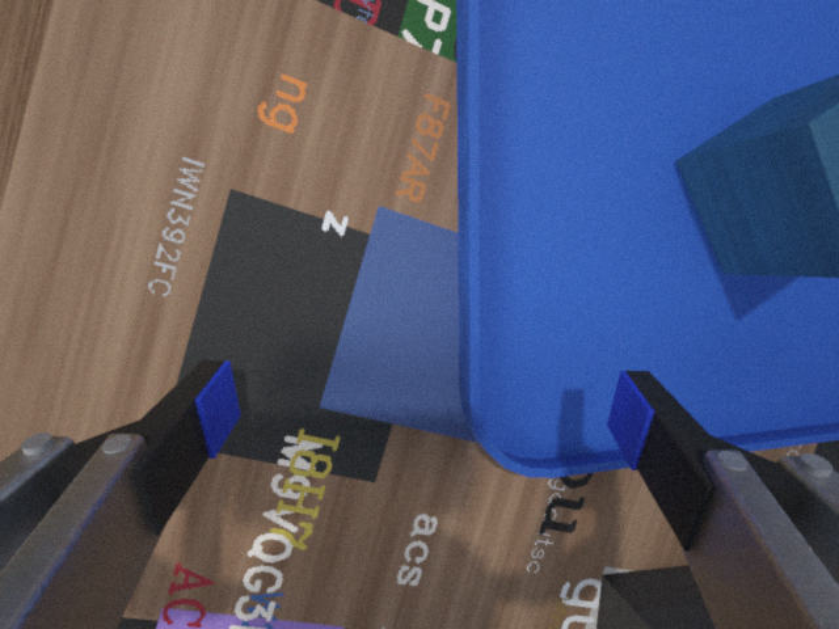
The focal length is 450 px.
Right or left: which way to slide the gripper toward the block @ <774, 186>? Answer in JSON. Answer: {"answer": "right"}
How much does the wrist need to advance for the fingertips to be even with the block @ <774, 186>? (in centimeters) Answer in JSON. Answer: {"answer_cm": 3.2}
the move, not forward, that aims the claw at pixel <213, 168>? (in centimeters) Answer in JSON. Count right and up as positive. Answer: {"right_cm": -5.9, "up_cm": 5.3}
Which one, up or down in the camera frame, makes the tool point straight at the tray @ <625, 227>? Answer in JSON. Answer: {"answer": "up"}
